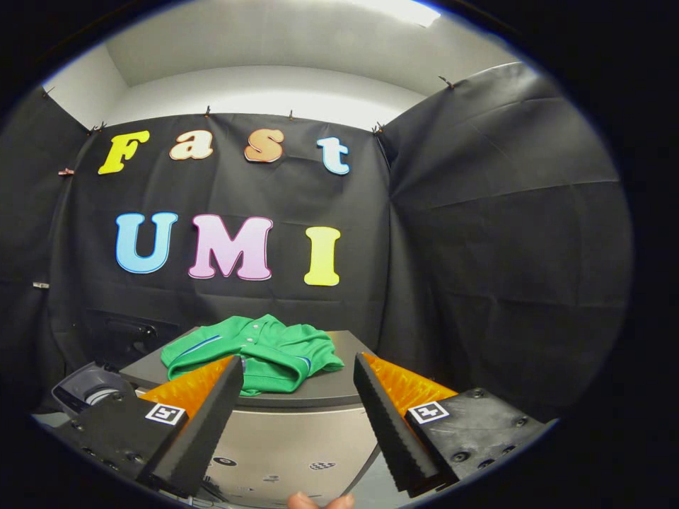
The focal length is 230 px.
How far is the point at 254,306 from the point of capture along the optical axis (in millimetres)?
914

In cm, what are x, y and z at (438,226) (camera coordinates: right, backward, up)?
(44.4, -96.7, 14.3)

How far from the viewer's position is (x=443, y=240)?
0.930 metres

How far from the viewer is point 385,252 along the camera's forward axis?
47.26 inches

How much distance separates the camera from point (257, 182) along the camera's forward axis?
1039 mm

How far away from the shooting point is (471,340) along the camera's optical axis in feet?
2.307

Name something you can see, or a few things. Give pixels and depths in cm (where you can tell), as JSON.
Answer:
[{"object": "silver-grey boxy washing machine", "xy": [296, 445]}, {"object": "small square black-and-white marker tag", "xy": [165, 413], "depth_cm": 4.6}]

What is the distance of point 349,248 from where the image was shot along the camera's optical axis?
113.5 cm

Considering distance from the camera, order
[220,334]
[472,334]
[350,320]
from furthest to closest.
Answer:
[350,320]
[472,334]
[220,334]

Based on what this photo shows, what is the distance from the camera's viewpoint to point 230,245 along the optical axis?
93.1 centimetres

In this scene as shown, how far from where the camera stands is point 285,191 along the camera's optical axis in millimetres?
1084

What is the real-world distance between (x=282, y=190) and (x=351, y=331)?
2.786 ft

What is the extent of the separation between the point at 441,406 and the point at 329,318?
3.278ft

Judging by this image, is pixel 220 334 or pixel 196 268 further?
pixel 196 268

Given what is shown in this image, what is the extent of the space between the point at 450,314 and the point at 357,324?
445 mm

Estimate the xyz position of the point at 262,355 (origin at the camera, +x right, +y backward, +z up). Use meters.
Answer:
(-0.096, -0.264, -0.153)

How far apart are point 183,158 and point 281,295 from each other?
0.962 metres

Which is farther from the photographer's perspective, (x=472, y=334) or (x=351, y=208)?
(x=351, y=208)
